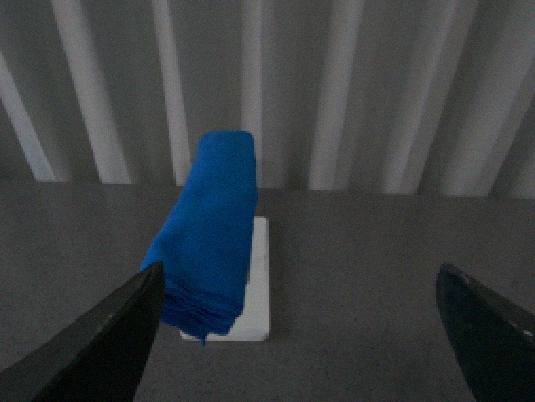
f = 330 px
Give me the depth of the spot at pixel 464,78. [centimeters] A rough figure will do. 62
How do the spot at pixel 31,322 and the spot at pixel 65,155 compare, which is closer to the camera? spot at pixel 31,322
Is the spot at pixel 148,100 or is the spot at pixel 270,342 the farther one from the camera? spot at pixel 148,100
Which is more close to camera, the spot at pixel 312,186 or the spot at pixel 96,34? spot at pixel 96,34
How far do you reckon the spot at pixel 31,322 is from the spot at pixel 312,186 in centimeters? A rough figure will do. 53
